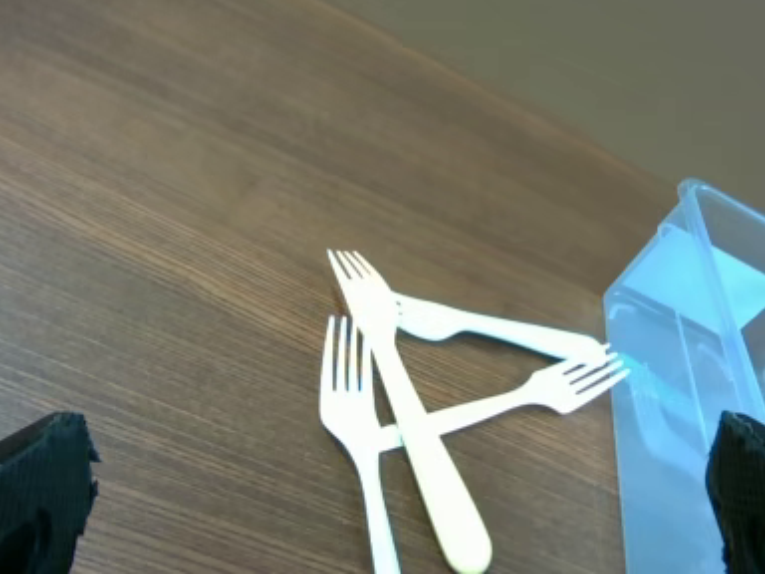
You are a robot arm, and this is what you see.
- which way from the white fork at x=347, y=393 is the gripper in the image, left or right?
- right
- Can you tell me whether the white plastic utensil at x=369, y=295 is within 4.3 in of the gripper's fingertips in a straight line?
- no
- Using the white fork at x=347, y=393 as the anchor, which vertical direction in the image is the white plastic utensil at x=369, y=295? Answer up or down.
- up
